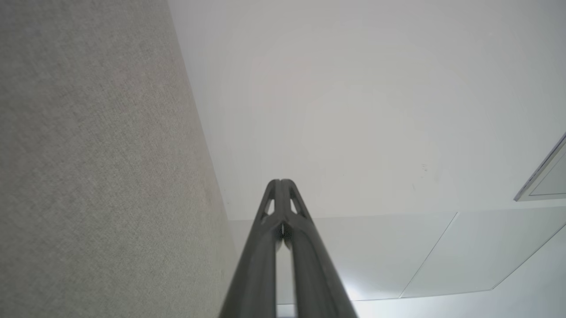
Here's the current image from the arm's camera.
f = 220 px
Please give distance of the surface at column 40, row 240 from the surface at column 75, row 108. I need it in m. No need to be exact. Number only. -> 0.08
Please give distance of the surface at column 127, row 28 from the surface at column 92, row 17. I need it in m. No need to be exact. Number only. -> 0.04
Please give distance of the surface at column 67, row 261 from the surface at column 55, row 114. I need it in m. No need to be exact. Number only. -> 0.09
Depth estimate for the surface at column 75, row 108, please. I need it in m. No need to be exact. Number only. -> 0.14
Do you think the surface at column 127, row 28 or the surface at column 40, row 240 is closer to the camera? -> surface at column 40, row 240
